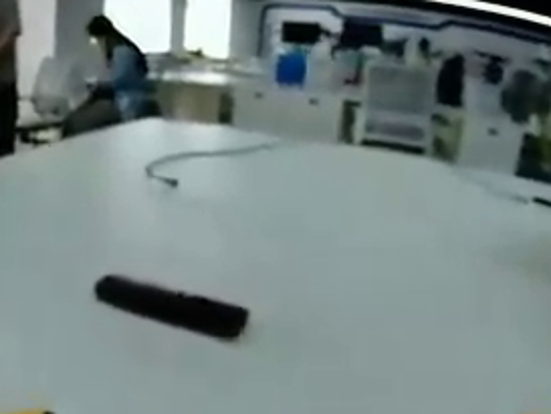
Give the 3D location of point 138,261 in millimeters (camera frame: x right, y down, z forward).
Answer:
(-154, 61, 460)

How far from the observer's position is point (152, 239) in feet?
1.70

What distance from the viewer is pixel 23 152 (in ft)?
2.91

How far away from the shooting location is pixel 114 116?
2668 mm

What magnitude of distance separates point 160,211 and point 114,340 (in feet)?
0.98

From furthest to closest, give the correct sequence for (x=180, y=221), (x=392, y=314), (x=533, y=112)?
(x=533, y=112), (x=180, y=221), (x=392, y=314)

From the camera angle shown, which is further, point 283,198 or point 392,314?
point 283,198

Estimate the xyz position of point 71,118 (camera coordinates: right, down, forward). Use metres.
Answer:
(-1.392, -0.613, 2.653)

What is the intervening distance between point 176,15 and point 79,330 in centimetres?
590.8

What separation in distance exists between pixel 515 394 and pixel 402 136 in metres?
2.44

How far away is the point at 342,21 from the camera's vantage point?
5369 millimetres

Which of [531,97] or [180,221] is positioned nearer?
[180,221]

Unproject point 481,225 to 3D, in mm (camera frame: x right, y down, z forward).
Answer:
(340, 29, 651)

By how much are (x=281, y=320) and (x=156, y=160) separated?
57.5cm

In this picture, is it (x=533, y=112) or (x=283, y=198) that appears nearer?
(x=283, y=198)

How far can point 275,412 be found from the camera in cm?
27.2

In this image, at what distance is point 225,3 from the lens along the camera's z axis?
5.68 m

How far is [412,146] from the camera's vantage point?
2.58 metres

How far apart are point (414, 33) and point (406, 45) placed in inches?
8.66

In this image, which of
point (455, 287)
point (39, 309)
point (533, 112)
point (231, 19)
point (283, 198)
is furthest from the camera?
point (231, 19)

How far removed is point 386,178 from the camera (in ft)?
2.82

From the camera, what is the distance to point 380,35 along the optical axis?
5.27m

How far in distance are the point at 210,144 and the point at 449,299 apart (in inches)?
29.21
